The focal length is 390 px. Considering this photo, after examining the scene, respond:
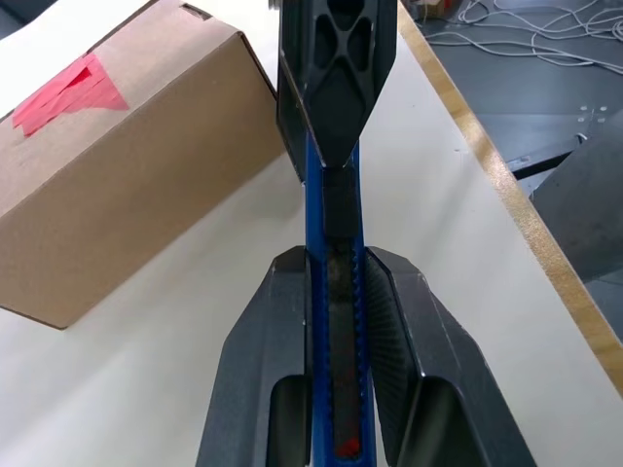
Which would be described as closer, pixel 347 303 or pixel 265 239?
pixel 347 303

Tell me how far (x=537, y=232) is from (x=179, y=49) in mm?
158

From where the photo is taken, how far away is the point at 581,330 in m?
0.11

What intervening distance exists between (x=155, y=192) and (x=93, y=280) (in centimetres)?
5.6

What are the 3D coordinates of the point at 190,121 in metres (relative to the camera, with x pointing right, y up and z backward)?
(-0.049, 0.046, -0.156)

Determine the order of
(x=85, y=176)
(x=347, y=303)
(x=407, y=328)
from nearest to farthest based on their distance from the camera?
(x=407, y=328)
(x=347, y=303)
(x=85, y=176)

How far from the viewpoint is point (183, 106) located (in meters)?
0.15

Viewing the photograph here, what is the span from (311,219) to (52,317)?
0.16 meters

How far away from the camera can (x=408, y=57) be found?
0.746 ft

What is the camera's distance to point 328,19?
0.08 meters

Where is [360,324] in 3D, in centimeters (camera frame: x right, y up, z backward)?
(1.1, -2.0, -8.7)

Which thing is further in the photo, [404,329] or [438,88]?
[438,88]

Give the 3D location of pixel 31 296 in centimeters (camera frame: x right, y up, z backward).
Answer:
(-12.3, -2.7, -16.8)

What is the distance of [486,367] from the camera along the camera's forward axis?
0.199 ft

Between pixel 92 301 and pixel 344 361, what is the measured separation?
15.8 cm

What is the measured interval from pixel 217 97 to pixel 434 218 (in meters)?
0.10

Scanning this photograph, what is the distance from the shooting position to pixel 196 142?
6.42 inches

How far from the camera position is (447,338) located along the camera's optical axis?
63 mm

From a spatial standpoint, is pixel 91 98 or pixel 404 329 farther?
pixel 91 98

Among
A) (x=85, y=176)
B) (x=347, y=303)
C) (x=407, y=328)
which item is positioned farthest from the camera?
(x=85, y=176)

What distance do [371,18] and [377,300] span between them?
0.207ft

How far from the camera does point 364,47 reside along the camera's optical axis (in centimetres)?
8.8

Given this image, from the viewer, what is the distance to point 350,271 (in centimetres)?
9.1
